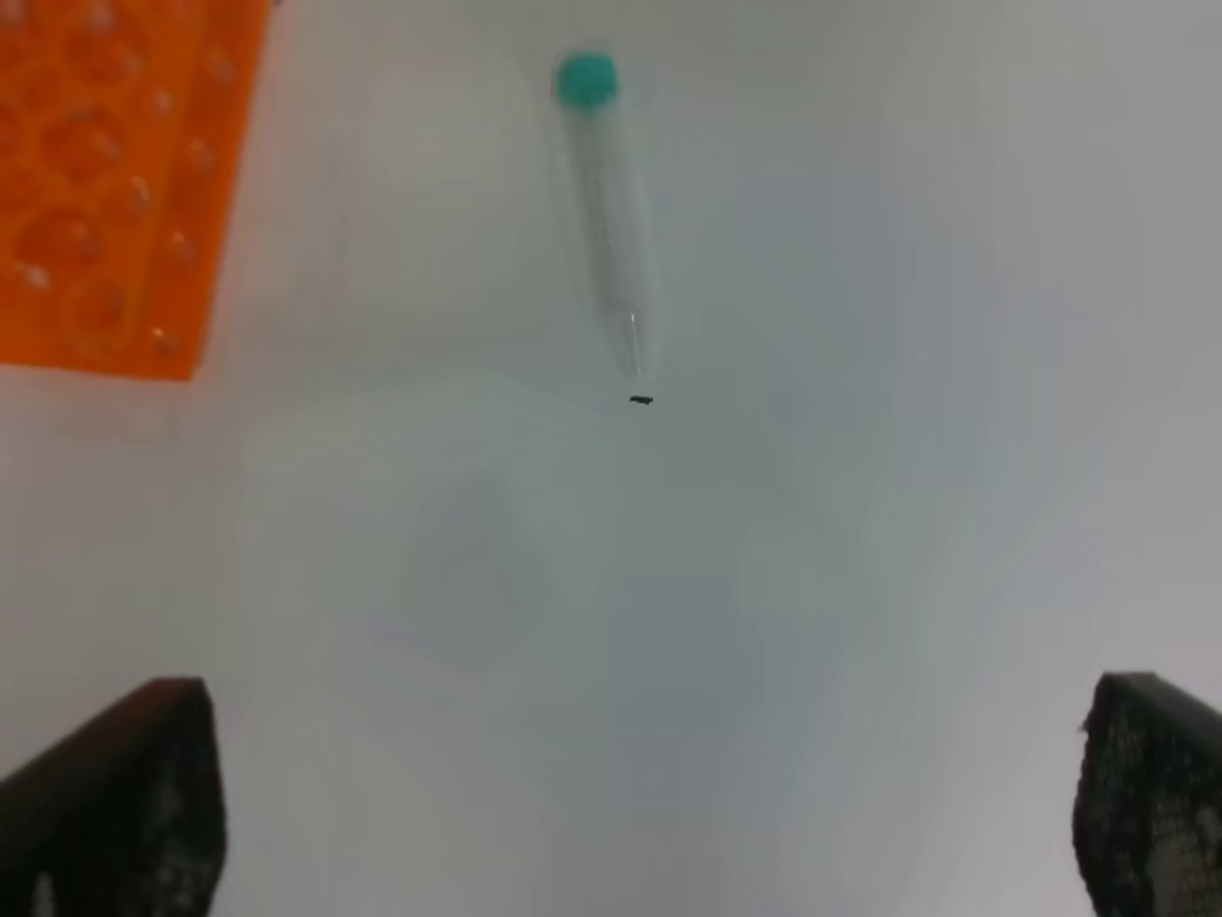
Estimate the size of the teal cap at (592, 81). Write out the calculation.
Actual size: about 2.2 cm
Edges: (558, 81), (617, 81)
Size in pixels = 617 - 558 = 59 px
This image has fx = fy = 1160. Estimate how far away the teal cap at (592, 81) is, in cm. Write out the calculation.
Distance from the camera = focal length * actual size / size in pixels = 1160 * 2.2 / 59 = 43.3 cm
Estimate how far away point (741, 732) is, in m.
0.384
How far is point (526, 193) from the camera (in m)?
0.432
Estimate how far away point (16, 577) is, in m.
0.410
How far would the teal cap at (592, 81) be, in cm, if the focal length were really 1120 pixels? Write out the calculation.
Distance from the camera = focal length * actual size / size in pixels = 1120 * 2.2 / 59 = 41.8 cm
